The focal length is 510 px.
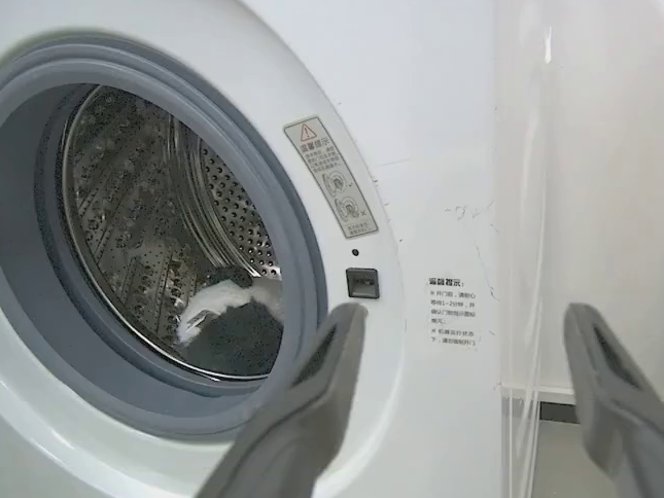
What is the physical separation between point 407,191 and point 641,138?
569mm

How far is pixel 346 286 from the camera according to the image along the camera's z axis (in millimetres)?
368

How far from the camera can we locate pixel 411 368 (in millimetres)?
341

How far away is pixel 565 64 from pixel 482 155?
0.542 metres

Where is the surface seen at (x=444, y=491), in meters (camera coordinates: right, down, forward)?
(0.083, 0.184, 0.365)

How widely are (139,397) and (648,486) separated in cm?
53.6

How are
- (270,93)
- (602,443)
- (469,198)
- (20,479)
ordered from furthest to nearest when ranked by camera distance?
(20,479), (270,93), (469,198), (602,443)

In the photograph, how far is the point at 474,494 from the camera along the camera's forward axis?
0.355 m

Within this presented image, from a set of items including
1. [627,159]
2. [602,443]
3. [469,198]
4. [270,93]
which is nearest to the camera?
[602,443]

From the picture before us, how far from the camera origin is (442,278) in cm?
31.0

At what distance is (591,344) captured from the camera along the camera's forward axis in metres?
0.087

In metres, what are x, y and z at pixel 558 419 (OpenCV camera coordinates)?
(0.424, 0.324, 0.880)

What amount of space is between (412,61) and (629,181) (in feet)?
1.916

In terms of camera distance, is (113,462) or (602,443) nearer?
(602,443)

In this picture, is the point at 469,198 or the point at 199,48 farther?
the point at 199,48

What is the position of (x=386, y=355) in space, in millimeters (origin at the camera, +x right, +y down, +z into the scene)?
(39, 78, 368)

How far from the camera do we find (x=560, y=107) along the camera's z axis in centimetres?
72.1

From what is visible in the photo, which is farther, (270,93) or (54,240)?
(54,240)

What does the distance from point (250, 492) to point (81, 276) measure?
1.922ft

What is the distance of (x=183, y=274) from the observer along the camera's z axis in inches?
25.82

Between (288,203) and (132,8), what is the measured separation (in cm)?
15.6

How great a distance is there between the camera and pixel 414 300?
1.063ft

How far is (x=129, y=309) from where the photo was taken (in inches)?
24.76
